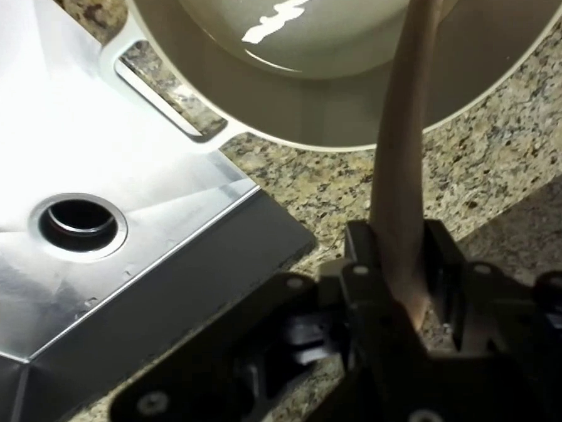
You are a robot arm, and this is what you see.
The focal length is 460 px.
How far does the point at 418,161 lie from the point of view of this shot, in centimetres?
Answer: Approximately 16.6 centimetres.
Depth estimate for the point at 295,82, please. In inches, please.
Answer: 13.1 inches.
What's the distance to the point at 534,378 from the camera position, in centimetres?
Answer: It's 7.6 centimetres away.
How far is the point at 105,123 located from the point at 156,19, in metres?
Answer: Estimated: 0.323 metres.
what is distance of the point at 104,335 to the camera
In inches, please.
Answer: Estimated at 26.3 inches.
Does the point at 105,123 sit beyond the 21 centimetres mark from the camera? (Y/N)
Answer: Y
